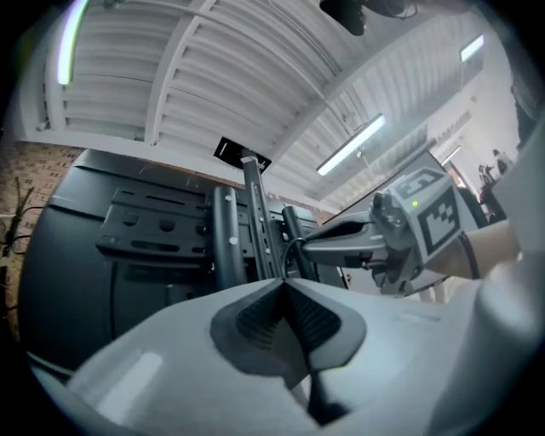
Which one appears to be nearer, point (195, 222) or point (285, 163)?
point (195, 222)

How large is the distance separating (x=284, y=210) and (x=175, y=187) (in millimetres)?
332

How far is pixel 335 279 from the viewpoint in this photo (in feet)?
1.88

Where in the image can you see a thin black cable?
(284, 259)

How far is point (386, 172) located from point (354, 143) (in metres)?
2.40

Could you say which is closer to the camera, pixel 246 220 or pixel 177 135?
pixel 246 220

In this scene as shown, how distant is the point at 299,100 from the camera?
1.14 metres

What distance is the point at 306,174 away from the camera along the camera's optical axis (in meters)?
2.28

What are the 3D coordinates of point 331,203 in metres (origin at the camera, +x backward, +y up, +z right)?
(-3.454, 0.410, 1.561)

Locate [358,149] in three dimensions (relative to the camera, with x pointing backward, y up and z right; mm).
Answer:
(-1568, 1002, 1210)

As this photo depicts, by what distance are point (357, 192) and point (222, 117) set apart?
368.8cm

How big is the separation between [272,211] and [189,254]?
39.8cm

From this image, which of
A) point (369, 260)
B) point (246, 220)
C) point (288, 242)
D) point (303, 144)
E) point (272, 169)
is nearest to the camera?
point (369, 260)

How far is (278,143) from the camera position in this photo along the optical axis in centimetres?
152.5

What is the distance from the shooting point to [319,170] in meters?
1.70

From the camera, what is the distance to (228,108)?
3.454 feet

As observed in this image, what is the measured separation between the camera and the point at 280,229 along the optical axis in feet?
1.23

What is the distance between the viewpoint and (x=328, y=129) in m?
1.54
